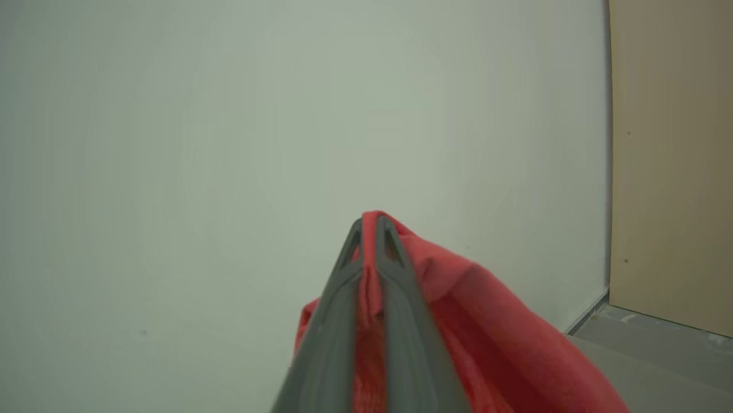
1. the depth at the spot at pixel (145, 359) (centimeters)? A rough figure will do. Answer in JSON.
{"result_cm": 35}
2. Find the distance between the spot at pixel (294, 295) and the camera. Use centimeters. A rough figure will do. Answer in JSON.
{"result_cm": 45}
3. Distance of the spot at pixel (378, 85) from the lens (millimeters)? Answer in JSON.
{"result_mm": 507}
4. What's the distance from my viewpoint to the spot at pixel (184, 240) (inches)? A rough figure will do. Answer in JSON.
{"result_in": 15}
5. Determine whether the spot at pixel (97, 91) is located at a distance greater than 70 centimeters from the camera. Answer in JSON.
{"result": false}
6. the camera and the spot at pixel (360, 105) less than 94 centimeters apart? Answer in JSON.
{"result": true}
